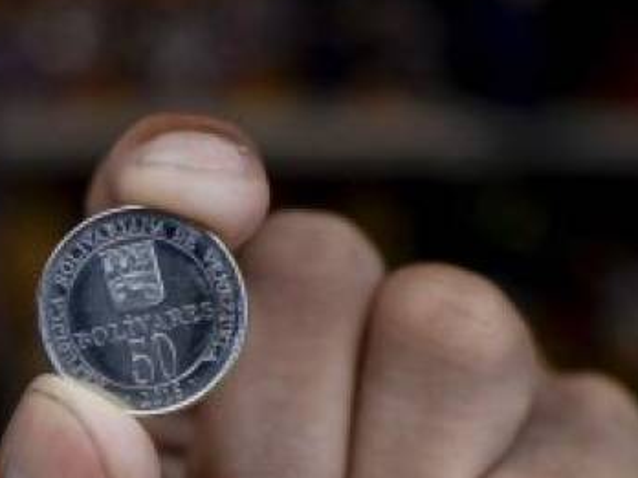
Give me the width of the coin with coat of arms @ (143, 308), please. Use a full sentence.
To fit around the coin with coat of arms @ (143, 308), the fingers should spread 2.3 cm.
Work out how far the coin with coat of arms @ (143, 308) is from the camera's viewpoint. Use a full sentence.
In camera coordinates, the coin with coat of arms @ (143, 308) has a depth of 30.0 cm.
